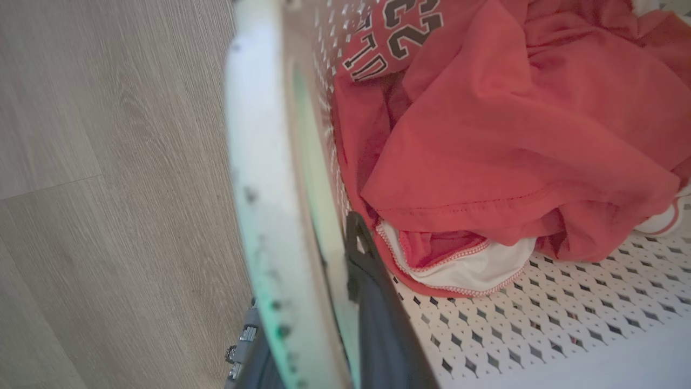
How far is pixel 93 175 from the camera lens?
0.359 meters

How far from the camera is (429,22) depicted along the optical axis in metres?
0.120

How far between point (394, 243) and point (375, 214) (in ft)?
0.075

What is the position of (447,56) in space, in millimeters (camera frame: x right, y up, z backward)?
(47, 59, -120)

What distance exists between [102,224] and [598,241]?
0.566 metres

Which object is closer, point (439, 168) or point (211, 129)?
point (439, 168)

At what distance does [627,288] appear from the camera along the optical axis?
0.166 metres

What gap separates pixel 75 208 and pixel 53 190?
0.126 feet

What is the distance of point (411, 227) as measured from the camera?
0.159 metres

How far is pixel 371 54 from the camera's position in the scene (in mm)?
135

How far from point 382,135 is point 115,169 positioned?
0.403m

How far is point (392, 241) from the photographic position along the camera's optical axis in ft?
0.550

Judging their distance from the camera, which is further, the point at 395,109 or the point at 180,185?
the point at 180,185

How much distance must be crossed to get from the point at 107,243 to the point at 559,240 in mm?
551

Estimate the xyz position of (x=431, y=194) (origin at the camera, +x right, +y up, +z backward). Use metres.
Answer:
(0.049, -0.005, -0.147)

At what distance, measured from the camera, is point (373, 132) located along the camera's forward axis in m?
0.156

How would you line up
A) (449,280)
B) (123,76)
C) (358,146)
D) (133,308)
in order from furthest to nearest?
1. (133,308)
2. (123,76)
3. (449,280)
4. (358,146)

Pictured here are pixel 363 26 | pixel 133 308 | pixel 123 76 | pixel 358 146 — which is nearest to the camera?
pixel 363 26

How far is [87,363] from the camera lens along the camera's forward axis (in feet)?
1.389

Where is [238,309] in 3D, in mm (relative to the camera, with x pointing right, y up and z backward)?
(-173, -205, -429)

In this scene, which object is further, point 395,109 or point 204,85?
point 204,85

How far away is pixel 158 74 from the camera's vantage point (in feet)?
1.130

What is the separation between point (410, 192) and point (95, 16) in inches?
17.85
